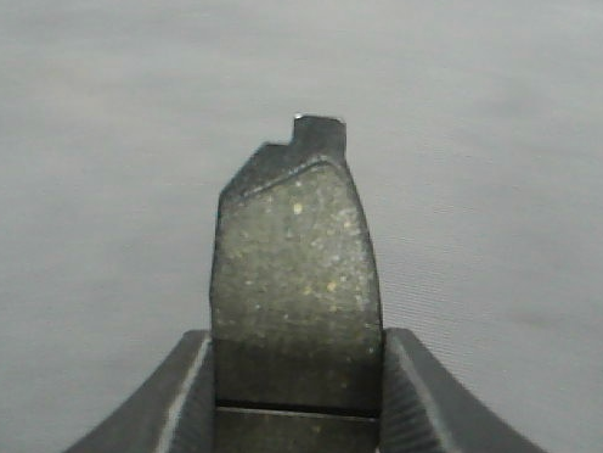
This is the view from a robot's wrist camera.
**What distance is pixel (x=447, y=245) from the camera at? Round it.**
Estimated at 39 cm.

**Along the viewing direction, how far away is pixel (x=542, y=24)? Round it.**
That's 58 cm.

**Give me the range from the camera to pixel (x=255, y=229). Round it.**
I'd say 12 cm.

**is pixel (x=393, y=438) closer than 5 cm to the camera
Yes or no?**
no

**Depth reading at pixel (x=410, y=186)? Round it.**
43 cm, roughly.

